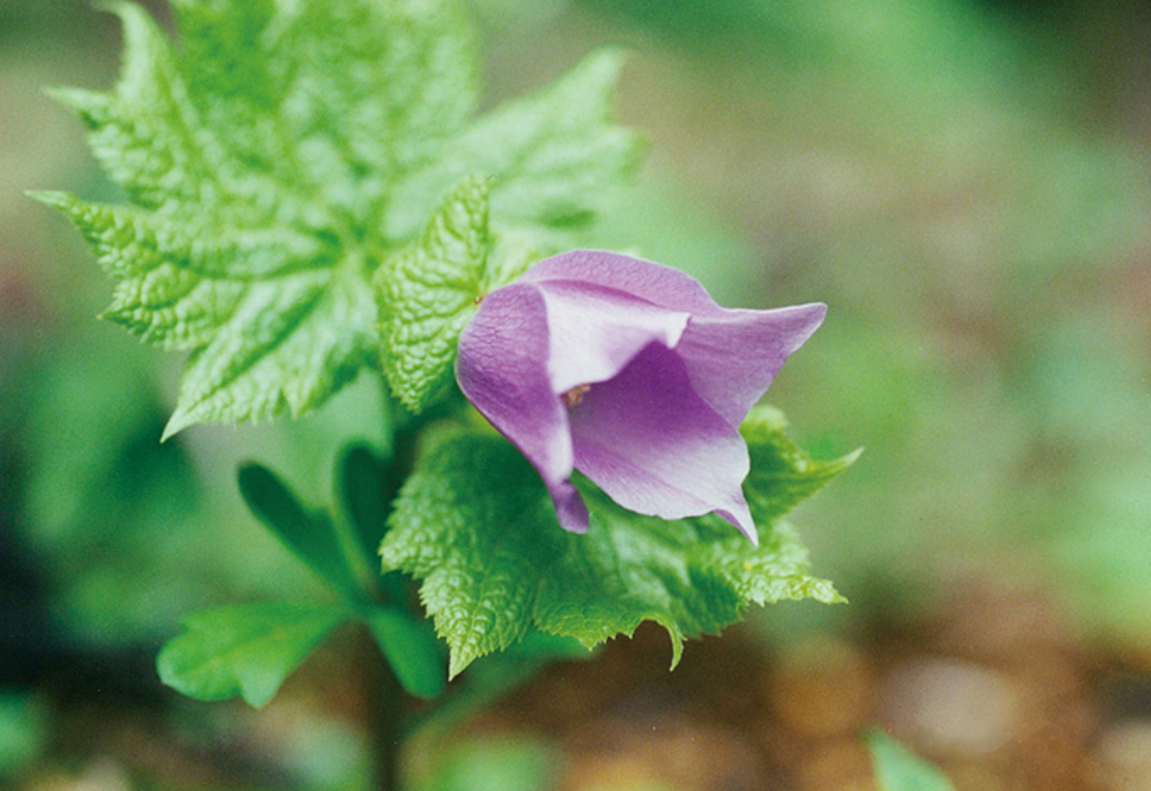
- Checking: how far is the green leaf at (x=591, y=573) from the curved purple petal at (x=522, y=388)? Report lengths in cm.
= 3.9
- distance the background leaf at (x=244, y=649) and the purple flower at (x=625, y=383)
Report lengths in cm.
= 9.3
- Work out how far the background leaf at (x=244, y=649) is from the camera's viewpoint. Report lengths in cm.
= 26.6
